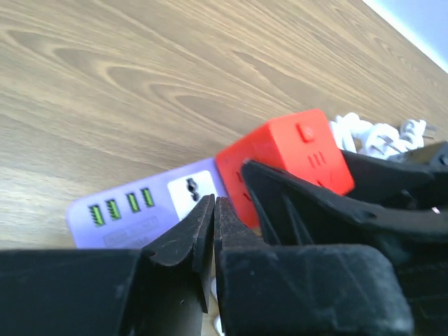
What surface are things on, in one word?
Table

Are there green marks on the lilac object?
Yes, there are.

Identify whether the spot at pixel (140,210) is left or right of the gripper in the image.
left

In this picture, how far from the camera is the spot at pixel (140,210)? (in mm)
170

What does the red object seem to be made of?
It seems to be made of plastic.

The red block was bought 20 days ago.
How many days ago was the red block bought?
The red block was bought 20 days ago.

